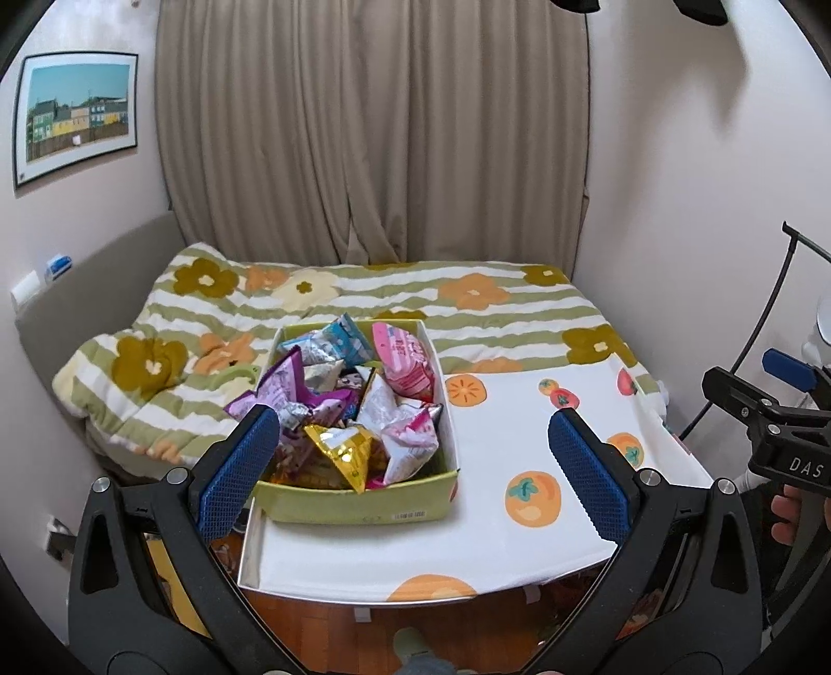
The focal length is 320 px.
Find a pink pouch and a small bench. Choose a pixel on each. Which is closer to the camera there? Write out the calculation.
Pink pouch: at (408, 364), depth ≈ 43.7 cm
Small bench: at (520, 551), depth ≈ 32.1 cm
Comparison: 32.1 < 43.7
Closer: small bench
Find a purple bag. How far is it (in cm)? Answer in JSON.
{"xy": [276, 390], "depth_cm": 31.7}
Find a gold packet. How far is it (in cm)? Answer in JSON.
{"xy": [340, 449], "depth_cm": 31.0}
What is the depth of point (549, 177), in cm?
135.1
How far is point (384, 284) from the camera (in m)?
1.317
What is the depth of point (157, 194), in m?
1.104
